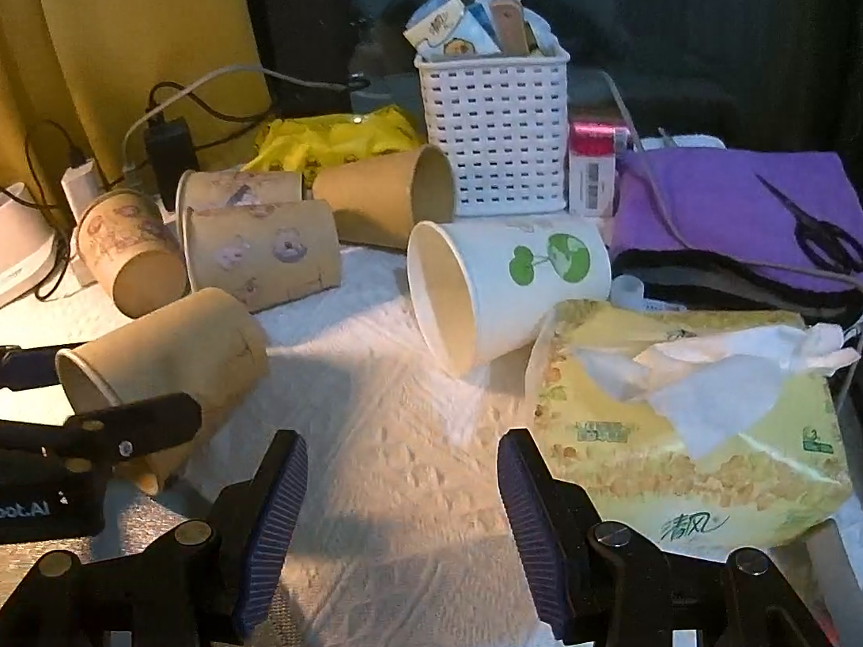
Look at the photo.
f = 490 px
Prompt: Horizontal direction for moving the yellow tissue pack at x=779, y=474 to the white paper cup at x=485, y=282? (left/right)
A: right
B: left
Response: B

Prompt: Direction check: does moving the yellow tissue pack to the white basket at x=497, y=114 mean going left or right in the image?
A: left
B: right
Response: A

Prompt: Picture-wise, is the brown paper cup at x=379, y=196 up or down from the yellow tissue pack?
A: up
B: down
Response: A

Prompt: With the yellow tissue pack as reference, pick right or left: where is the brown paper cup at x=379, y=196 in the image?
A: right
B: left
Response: B

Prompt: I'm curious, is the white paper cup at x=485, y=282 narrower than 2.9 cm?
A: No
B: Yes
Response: A

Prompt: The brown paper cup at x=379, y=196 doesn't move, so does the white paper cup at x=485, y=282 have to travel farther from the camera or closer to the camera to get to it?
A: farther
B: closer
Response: A

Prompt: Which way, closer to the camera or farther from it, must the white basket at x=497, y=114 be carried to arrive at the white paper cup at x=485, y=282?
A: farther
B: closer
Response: B

